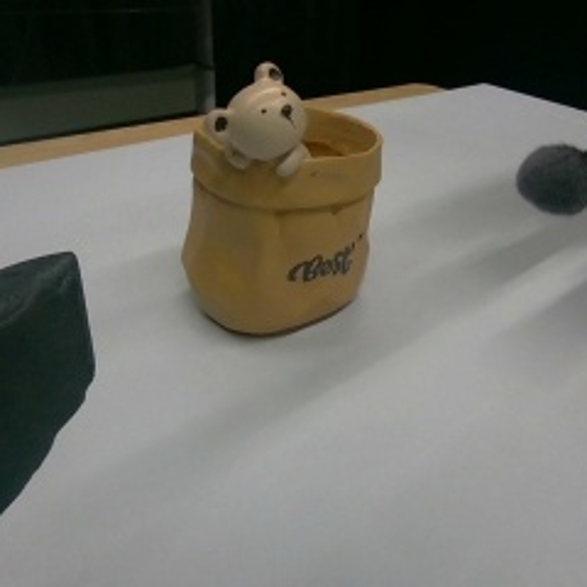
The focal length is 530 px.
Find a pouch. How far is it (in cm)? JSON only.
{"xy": [280, 226], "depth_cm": 20.1}
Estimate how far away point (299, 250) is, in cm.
20.9
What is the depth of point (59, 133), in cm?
163.4
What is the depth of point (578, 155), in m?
0.27
